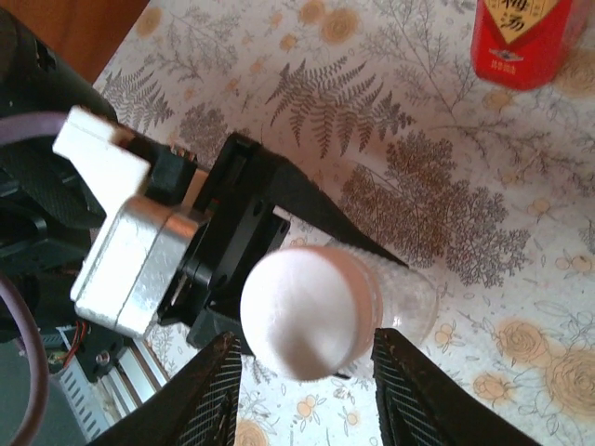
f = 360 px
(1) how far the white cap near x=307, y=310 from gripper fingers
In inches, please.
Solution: 0.5 inches
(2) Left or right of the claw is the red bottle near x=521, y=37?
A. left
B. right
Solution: B
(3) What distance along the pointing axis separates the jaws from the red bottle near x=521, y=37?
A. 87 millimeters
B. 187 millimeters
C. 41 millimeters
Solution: B
